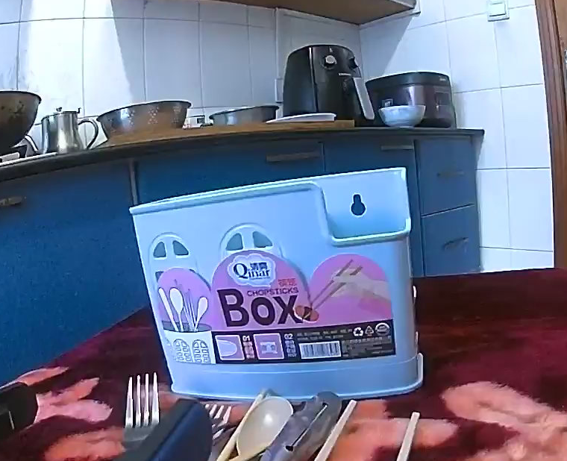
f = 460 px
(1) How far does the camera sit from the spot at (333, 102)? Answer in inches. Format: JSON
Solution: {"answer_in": 53.0}
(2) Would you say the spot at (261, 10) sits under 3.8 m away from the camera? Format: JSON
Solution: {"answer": true}
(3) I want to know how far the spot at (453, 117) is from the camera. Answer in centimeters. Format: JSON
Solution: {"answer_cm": 155.7}
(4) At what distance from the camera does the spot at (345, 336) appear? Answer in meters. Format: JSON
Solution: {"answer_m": 0.282}
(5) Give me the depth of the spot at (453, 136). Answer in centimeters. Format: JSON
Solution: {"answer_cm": 144.9}
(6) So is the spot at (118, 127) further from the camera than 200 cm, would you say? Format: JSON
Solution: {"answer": false}
